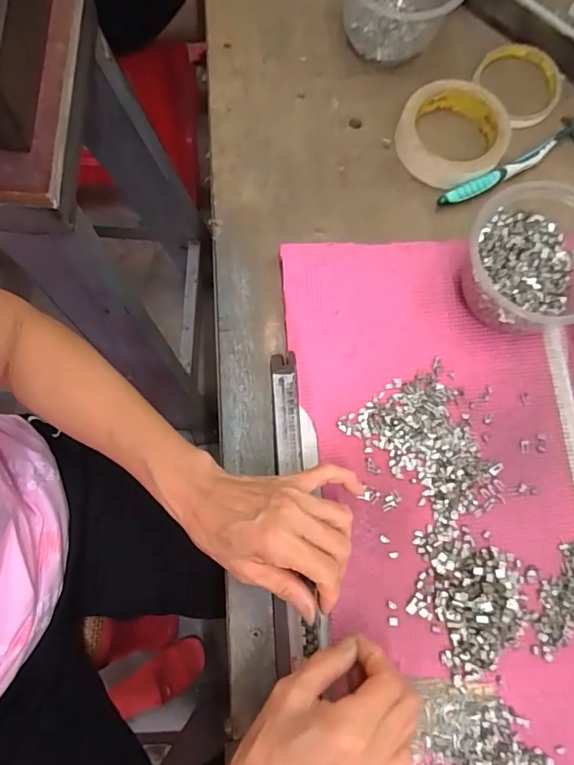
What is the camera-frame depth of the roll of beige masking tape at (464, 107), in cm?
43.7
